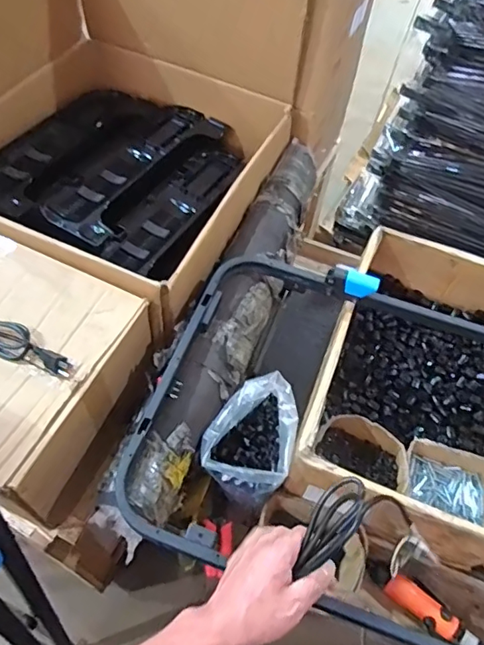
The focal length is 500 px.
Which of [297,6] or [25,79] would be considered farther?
[25,79]

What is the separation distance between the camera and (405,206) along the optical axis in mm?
1784

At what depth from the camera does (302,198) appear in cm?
106.5

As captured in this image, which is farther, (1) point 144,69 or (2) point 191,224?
(1) point 144,69

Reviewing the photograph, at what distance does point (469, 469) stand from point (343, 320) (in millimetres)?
340

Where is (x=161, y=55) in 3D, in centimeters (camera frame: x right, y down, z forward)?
(-18.9, -62.5, 117.7)

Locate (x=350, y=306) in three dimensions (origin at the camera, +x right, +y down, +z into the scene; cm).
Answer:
(19.3, -2.9, 89.8)

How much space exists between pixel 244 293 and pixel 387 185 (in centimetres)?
108.9

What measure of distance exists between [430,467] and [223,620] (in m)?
0.554

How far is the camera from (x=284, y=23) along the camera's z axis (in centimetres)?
97.3

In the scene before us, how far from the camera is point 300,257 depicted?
123.1 centimetres

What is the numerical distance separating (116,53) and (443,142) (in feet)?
3.325

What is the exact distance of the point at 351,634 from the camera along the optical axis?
1.348 m

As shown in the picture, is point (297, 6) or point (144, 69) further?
point (144, 69)

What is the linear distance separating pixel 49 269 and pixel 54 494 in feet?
1.146

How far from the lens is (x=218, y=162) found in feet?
3.818

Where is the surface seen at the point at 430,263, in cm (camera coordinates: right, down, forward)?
(39.2, -12.3, 104.5)

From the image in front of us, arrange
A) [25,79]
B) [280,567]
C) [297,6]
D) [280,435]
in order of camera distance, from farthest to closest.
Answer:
1. [25,79]
2. [297,6]
3. [280,435]
4. [280,567]

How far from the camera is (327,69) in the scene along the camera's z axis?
3.452 ft

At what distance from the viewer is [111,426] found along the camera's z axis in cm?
83.4

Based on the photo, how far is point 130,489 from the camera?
690mm

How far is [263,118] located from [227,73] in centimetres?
13.4

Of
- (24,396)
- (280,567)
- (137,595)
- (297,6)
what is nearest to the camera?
(280,567)
